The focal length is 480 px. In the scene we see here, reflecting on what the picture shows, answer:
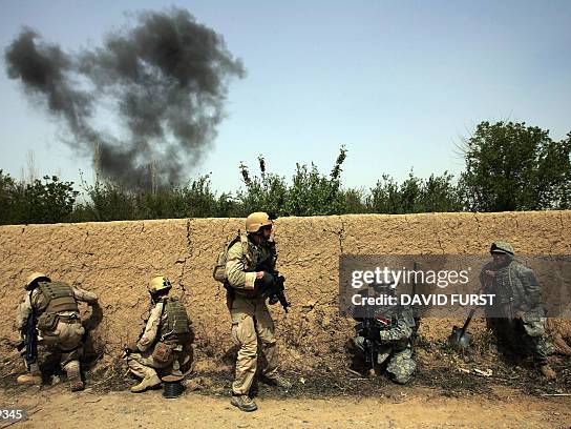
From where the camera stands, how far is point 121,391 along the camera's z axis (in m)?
4.75

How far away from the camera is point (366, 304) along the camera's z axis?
5062mm

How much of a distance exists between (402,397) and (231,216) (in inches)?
155

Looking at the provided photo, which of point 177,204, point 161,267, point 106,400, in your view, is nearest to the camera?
point 106,400

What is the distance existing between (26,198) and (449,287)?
6588 millimetres

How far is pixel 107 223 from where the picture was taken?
5.63 meters

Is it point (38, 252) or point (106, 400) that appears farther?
point (38, 252)

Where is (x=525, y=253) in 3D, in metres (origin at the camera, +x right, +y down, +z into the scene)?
(2.63, 0.43, 5.23)

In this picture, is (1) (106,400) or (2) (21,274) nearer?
(1) (106,400)

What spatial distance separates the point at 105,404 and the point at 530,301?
427cm

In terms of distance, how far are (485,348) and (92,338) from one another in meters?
4.34

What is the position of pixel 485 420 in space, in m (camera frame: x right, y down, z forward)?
(1.65, 1.70, 3.94)

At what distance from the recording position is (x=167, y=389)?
4552mm

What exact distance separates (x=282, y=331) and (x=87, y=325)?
89.2 inches

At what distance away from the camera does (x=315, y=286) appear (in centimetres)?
529

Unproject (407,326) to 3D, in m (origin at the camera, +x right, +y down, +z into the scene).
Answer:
(1.24, 1.13, 4.82)

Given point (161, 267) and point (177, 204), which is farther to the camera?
point (177, 204)

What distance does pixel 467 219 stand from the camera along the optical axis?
530 centimetres

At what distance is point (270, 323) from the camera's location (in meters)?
4.68

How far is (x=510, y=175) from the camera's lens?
7.86 metres

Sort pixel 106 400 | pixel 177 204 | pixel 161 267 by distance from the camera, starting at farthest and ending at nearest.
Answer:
pixel 177 204 → pixel 161 267 → pixel 106 400

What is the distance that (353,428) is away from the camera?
3.82m

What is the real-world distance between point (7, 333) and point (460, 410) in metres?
5.00
